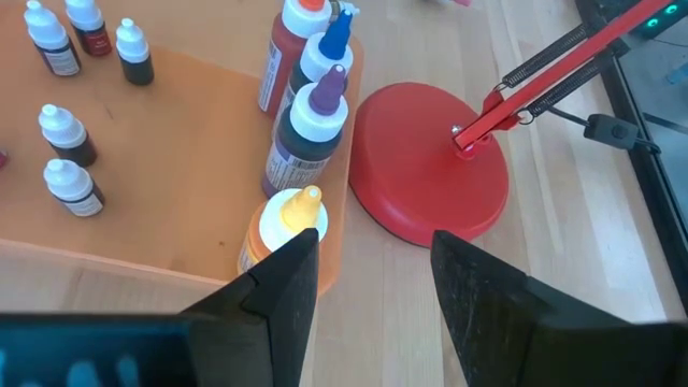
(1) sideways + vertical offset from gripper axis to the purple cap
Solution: Left 0.019 m; up 0.040 m.
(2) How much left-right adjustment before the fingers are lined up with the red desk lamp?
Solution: Right 0.055 m.
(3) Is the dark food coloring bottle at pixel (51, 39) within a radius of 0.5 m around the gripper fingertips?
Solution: Yes.
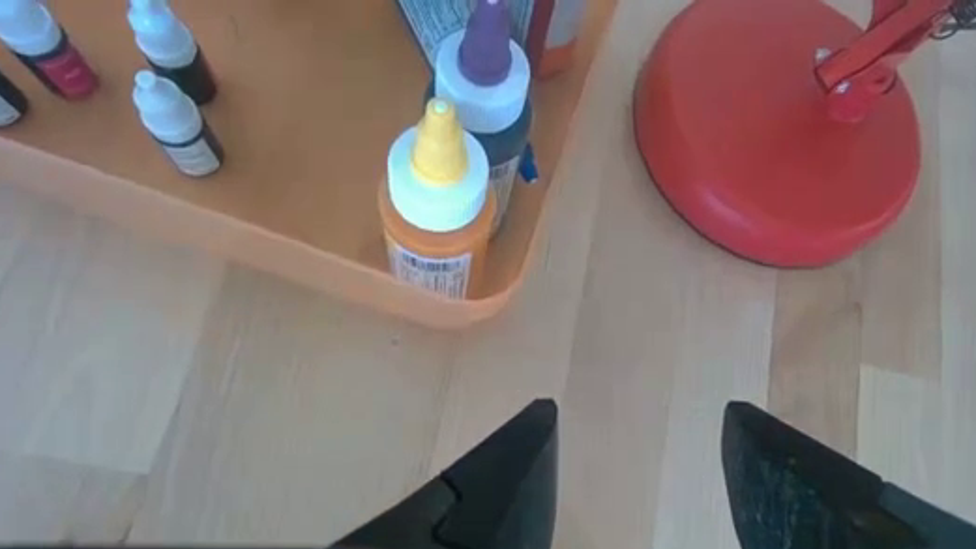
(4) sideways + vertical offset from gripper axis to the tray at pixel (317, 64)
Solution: Left 0.127 m; up 0.074 m.
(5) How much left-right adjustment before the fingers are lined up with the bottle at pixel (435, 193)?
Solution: Left 0.049 m.
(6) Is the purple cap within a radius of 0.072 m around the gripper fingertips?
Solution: No.
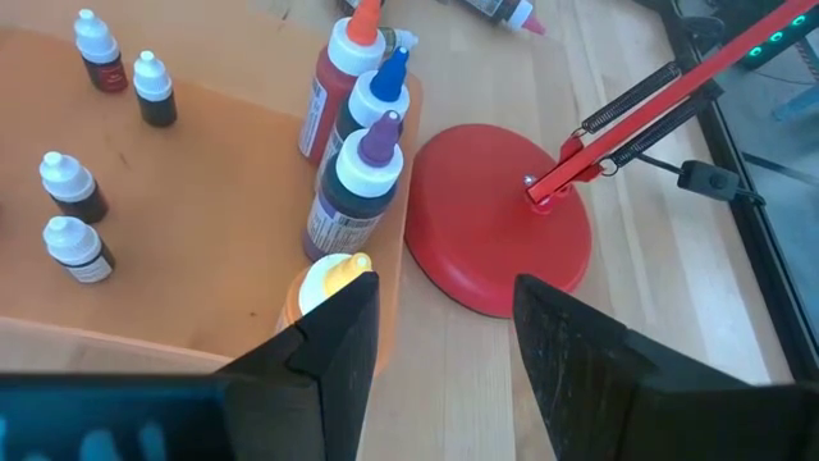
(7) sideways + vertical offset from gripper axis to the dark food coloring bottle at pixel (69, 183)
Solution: Left 0.161 m; up 0.010 m.
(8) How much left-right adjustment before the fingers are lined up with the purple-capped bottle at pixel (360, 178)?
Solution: Left 0.030 m.
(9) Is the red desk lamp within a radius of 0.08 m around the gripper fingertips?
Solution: No.
